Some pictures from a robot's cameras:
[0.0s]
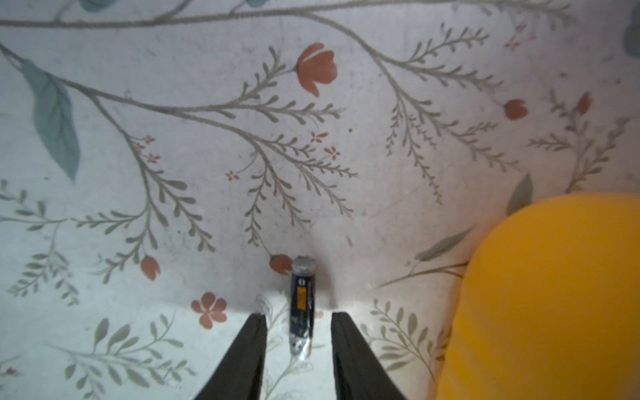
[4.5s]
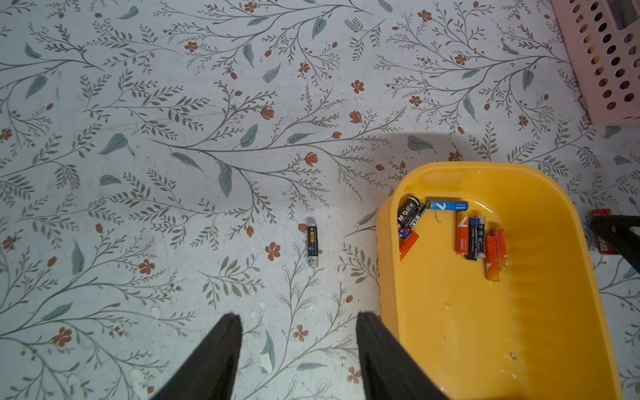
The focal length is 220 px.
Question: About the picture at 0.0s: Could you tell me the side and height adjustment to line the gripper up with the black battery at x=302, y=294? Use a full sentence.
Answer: Aligning the claw with the black battery at x=302, y=294 in the gripper's own frame takes 0.001 metres to the left and 0.011 metres up.

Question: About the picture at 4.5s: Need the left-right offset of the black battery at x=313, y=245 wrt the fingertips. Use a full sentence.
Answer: Seen from the wrist camera, the black battery at x=313, y=245 is offset from the fingertips by 0.008 metres to the right.

